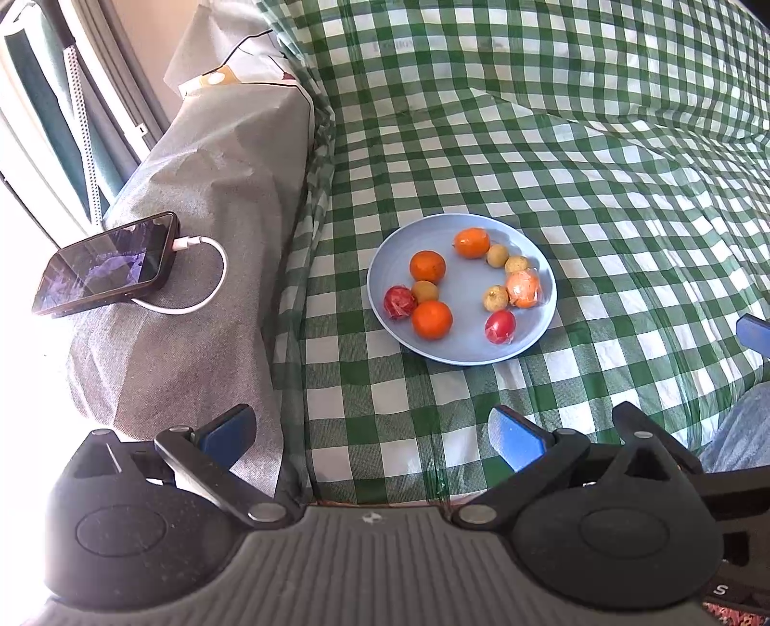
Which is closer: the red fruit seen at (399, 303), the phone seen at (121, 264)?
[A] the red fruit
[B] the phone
B
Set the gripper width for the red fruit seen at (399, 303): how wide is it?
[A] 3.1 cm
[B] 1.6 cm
A
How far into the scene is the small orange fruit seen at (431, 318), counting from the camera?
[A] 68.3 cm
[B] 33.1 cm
B
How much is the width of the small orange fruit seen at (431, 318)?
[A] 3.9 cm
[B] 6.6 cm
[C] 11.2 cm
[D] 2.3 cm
A
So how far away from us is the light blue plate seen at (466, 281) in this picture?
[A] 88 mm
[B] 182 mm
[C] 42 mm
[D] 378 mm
D
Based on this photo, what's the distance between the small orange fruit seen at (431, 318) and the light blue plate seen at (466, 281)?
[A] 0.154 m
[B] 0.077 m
B
